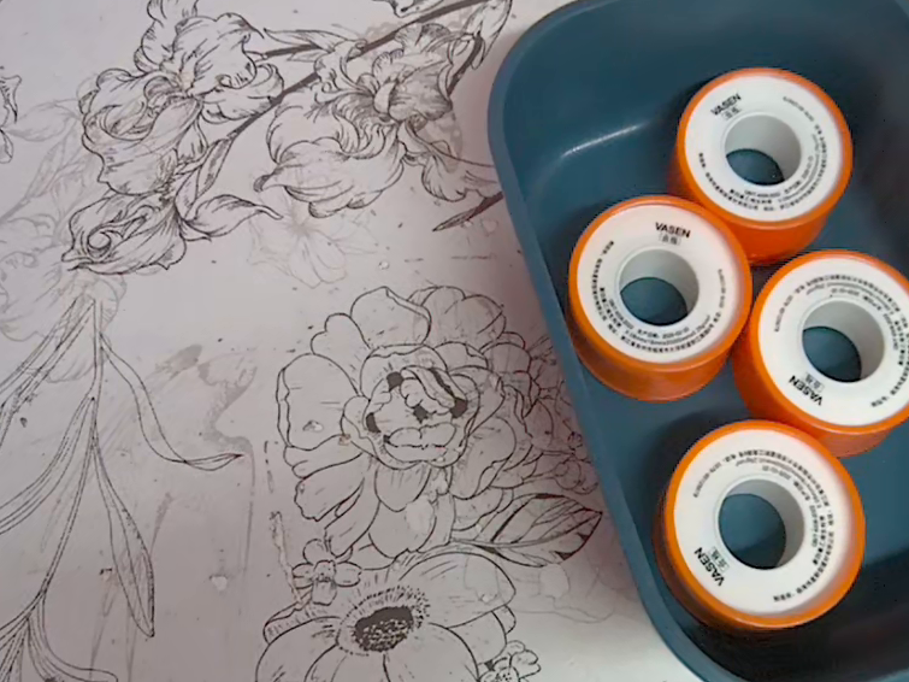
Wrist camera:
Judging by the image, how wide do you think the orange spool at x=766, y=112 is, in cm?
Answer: 7.1 centimetres
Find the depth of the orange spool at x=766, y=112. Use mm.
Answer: 333 millimetres
